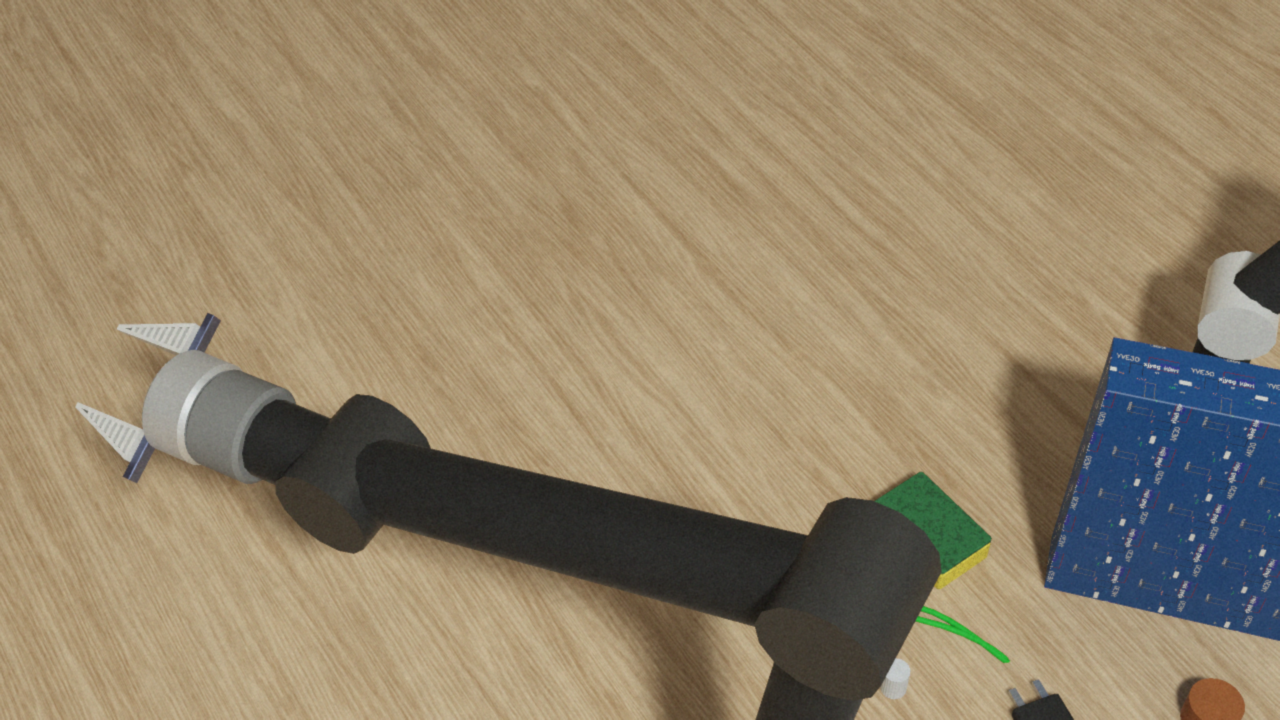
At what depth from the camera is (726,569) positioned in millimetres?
843

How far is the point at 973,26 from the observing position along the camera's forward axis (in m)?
1.913

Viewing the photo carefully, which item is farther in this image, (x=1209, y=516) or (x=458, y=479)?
(x=1209, y=516)

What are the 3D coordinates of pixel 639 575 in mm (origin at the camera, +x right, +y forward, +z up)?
(0, 879, -117)

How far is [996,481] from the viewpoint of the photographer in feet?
4.868

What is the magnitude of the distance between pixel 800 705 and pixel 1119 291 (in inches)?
35.06

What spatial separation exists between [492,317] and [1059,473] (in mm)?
573

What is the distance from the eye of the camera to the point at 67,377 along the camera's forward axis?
62.48 inches

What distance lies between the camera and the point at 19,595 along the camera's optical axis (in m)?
1.424

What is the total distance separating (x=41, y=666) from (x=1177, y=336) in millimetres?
1101

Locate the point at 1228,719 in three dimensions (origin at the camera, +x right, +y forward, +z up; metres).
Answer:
(0.471, 1.290, -0.287)

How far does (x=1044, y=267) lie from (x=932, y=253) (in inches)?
4.50

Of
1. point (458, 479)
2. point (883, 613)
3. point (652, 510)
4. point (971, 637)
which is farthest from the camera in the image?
point (971, 637)

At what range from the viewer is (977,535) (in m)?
1.409

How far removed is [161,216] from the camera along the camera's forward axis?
1.731 m

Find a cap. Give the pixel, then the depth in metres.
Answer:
(896, 680), 1.321 metres

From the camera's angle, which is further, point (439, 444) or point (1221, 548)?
point (439, 444)

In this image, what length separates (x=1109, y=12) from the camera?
6.317ft
